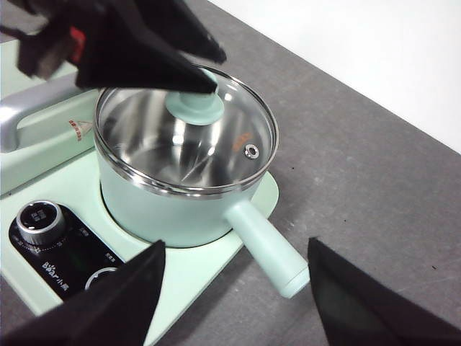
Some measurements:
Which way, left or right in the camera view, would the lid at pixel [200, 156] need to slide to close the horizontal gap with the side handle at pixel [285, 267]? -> right
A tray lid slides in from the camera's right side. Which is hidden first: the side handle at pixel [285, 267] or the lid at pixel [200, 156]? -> the side handle
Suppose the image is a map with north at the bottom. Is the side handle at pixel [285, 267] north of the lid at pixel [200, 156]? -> yes
